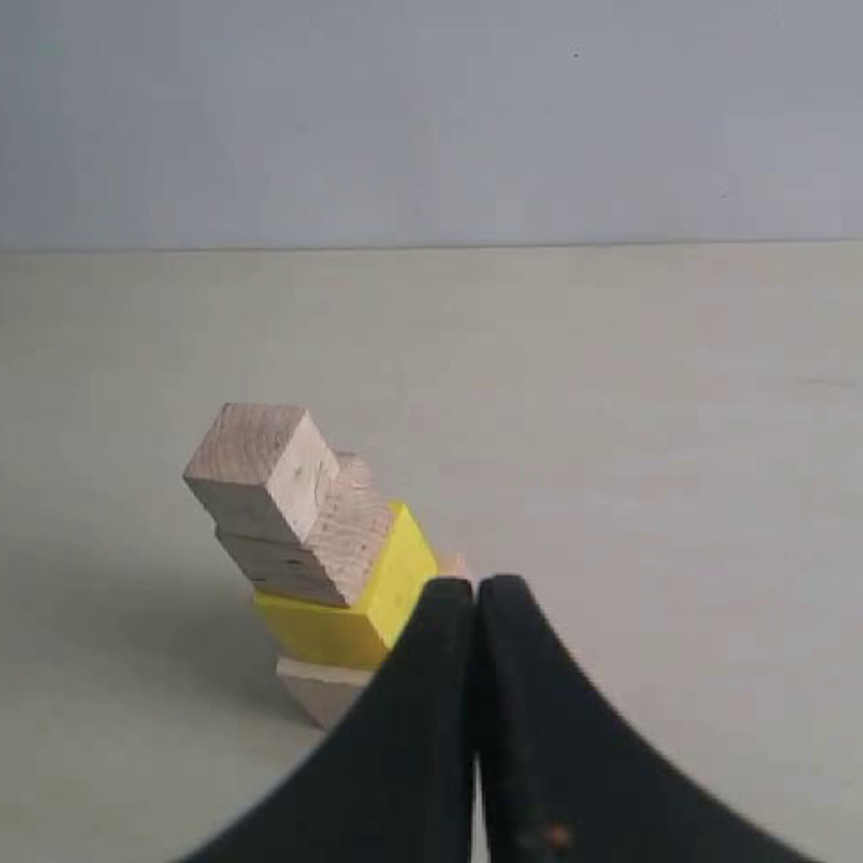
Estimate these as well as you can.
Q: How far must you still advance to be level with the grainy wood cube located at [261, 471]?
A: ~19.9 cm
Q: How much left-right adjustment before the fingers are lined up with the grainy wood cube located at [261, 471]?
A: 7.5 cm left
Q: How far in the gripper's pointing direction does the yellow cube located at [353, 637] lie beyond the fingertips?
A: ~24.0 cm
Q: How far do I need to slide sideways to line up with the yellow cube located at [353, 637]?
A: 5.0 cm left
